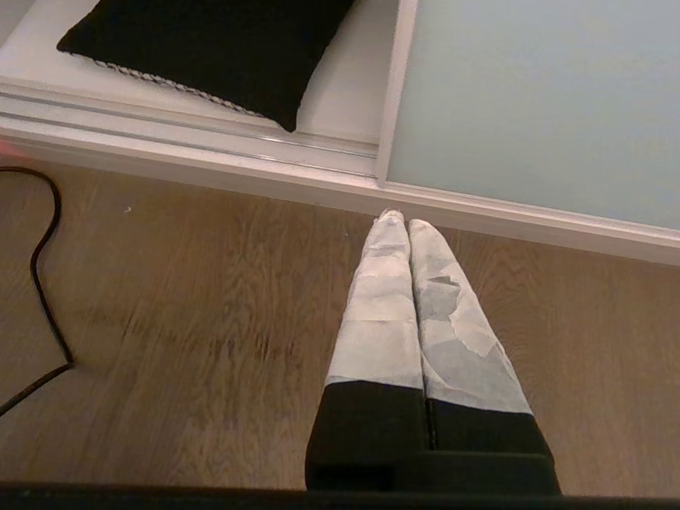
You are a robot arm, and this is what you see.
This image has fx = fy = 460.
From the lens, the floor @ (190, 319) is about 0.751 m away.
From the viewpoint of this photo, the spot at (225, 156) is 0.803 m away.
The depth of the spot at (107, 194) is 0.848 m.
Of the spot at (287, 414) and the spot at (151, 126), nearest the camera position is the spot at (287, 414).
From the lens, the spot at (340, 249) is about 0.812 m away.
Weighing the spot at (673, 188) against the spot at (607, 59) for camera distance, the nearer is the spot at (607, 59).
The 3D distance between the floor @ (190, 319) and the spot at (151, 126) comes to 0.354 m.
